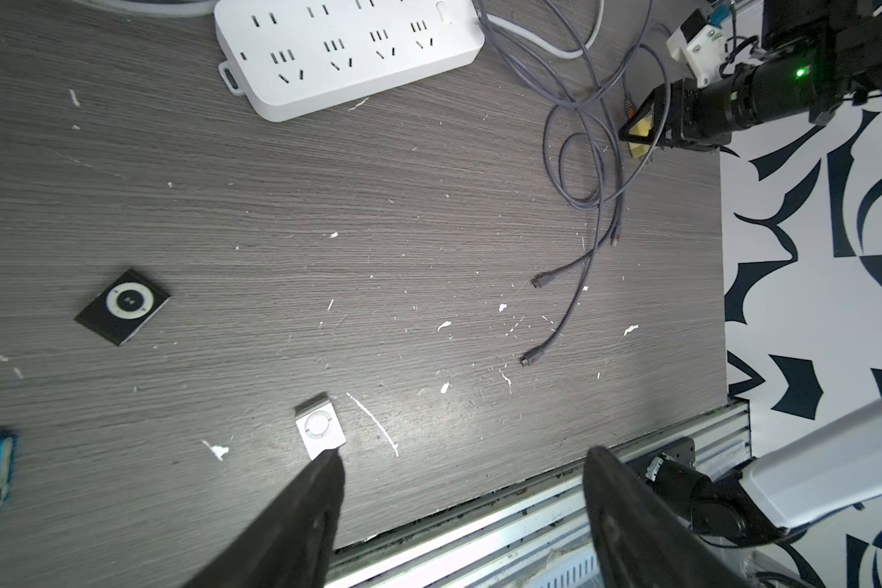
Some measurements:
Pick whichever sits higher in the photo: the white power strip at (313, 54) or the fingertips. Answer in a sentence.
In the photo, the white power strip at (313, 54) appears higher than the fingertips.
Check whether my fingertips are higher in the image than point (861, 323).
No.
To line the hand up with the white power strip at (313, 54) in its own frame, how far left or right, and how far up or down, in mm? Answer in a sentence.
Aligning the claw with the white power strip at (313, 54) in gripper coordinates takes 113 mm to the left and 122 mm up.
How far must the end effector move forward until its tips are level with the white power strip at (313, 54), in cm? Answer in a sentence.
Depth-wise, along the approach, the white power strip at (313, 54) lies in front of the fingers by 24.2 cm.
